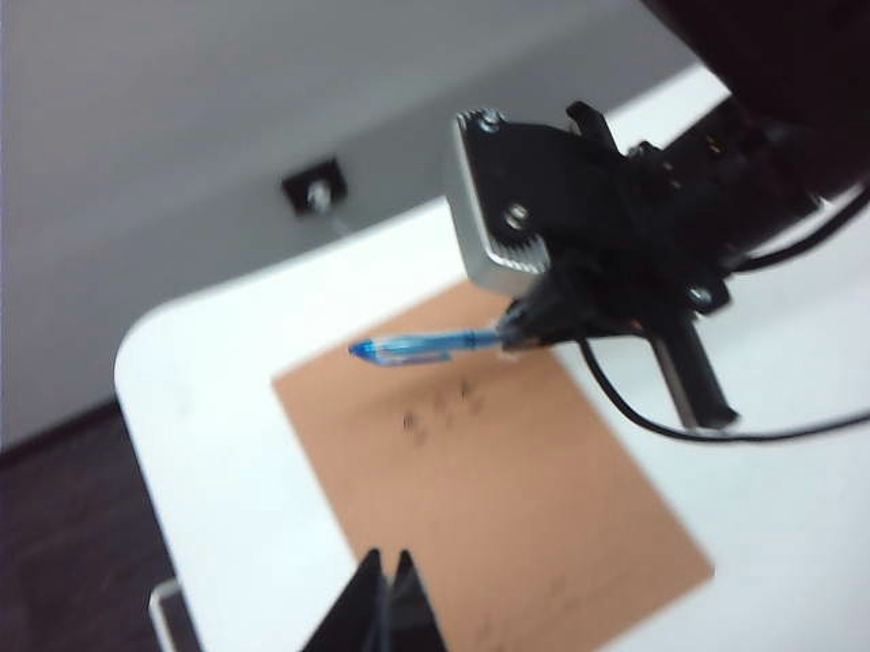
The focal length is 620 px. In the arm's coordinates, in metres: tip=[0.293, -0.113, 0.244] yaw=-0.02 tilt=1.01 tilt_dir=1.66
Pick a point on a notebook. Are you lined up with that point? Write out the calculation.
Notebook: at (503, 504)
Spot straight below the gripper: (510, 640)
Offset right in the picture ≈ -0.002 m
Offset up in the picture ≈ 0.074 m
Picture right, in the arm's axes = (cos(yaw), sin(yaw)) = (cos(-0.02), sin(-0.02)) = (1.000, -0.020)
Picture up, in the arm's axes = (-sin(yaw), cos(yaw)) = (0.020, 1.000)
Move = offset right × picture right + offset up × picture up = -0.002 × (1.000, -0.020) + 0.074 × (0.020, 1.000) = (-0.001, 0.074) m
New position = tip + move = (0.293, -0.113) + (-0.001, 0.074) = (0.292, -0.039) m
Distance to move = √((-0.001)² + 0.074²) = 0.074 m
Lined up (within 0.02 m)? 0.074 ≥ 0.02, so no
